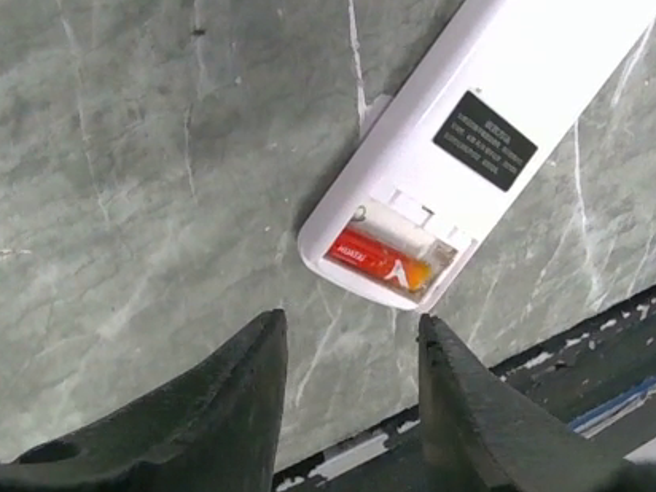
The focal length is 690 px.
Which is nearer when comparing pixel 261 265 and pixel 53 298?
pixel 53 298

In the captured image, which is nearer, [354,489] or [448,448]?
[448,448]

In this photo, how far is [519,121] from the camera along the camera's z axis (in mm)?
198

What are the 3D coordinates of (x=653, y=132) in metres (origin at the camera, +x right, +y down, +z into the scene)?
(0.125, -0.043, 0.254)

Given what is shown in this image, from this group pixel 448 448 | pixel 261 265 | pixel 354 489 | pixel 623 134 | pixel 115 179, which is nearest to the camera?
pixel 448 448

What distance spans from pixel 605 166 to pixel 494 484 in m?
0.22

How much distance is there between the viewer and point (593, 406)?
0.34 meters

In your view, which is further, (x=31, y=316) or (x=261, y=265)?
(x=261, y=265)

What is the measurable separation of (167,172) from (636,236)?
0.20 m

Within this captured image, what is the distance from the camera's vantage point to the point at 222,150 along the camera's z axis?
7.23 inches

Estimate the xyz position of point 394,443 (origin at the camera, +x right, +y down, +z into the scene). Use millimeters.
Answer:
(28, 81, 282)

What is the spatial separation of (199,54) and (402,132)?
5.6 cm

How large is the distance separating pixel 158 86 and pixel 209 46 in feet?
0.05

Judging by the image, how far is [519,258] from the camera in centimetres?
25.8

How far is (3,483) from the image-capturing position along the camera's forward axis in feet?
0.14

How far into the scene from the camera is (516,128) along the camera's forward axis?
199 millimetres

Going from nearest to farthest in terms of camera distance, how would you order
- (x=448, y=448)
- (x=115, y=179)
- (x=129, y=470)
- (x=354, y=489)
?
(x=129, y=470)
(x=448, y=448)
(x=115, y=179)
(x=354, y=489)

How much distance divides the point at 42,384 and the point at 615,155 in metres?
0.21

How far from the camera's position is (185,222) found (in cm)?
19.0

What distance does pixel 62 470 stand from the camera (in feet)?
0.22

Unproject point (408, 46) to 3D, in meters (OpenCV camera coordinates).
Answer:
(0.023, -0.056, 0.191)

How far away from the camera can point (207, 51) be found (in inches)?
6.65

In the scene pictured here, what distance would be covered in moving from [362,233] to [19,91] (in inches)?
3.75
